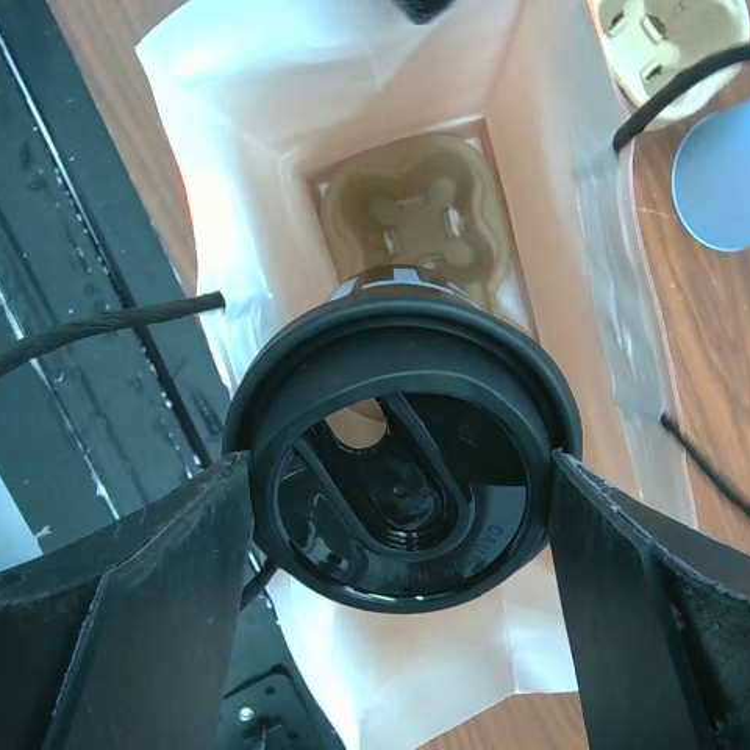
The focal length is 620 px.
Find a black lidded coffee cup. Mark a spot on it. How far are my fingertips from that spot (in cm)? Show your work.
Where the fingertips would meet: pixel (400, 458), depth ≈ 14.9 cm
Black lidded coffee cup: pixel (402, 452), depth ≈ 14.1 cm
Forward = object depth − fingertip depth = 14.1 − 14.9 = -0.8 cm
Right of the fingertips ≈ 0.1 cm
Down from the fingertips ≈ -0.2 cm
Straight-line distance = √(forward² + right² + down²) = √((-0.8)² + 0.1² + (-0.2)²) = 0.8 cm
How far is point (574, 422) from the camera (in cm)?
14.4
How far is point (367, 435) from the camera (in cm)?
14.1
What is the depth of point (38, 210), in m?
0.370
